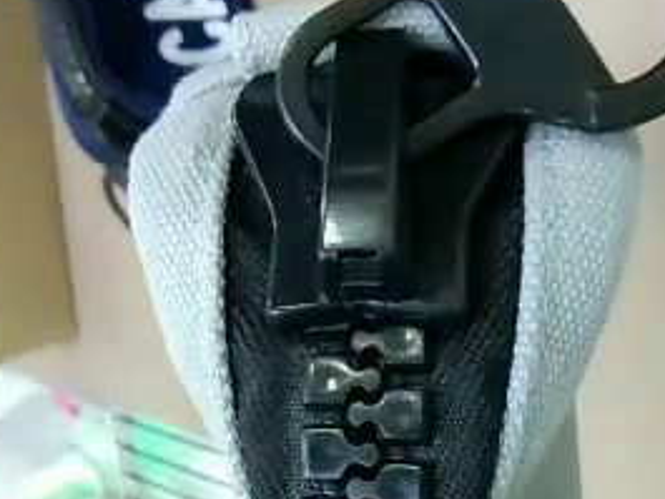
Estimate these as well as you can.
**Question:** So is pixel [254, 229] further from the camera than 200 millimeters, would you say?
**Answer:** no

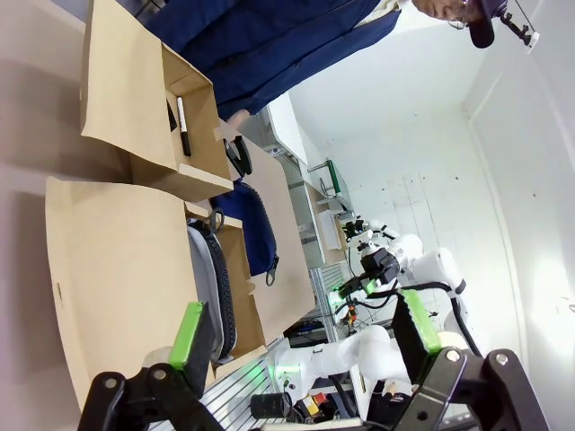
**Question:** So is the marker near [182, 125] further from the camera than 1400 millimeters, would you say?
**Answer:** no

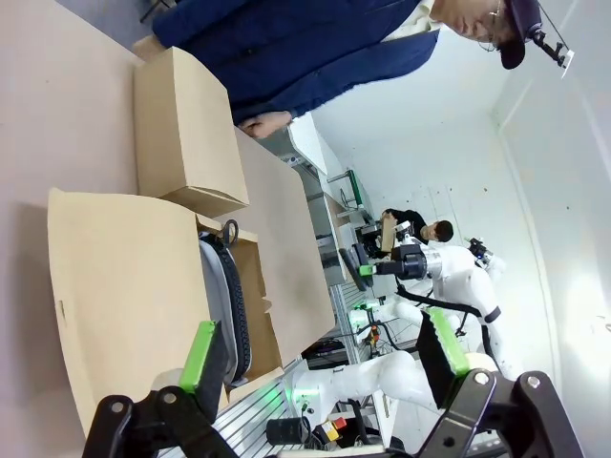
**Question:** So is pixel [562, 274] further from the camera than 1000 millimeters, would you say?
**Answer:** yes

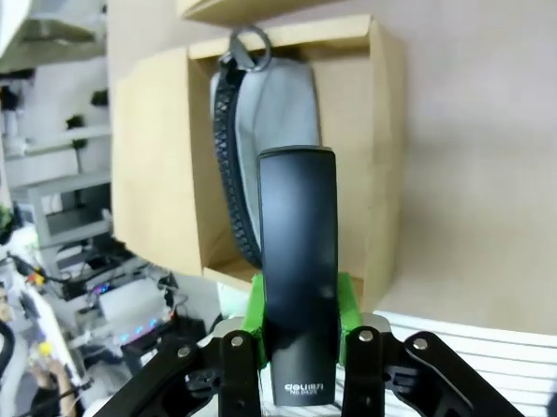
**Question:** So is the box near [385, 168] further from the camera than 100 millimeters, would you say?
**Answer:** yes

